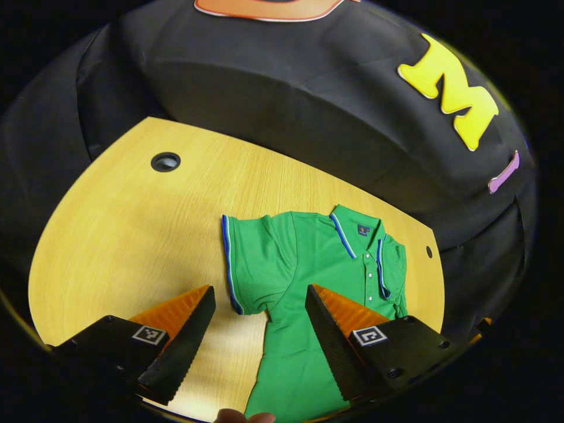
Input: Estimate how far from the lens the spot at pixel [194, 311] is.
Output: About 93mm
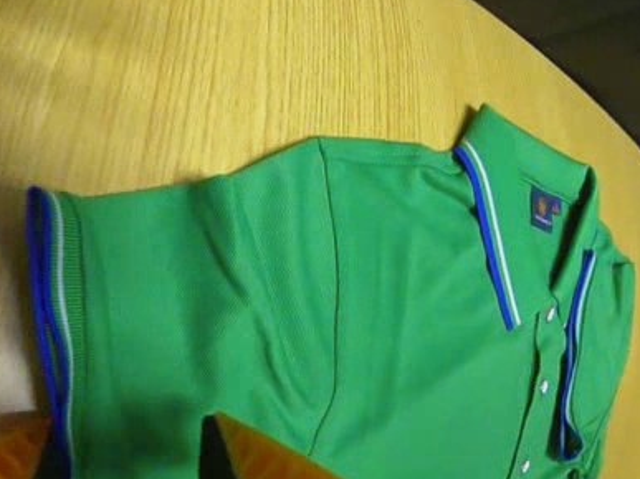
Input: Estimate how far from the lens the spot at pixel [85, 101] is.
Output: About 143mm
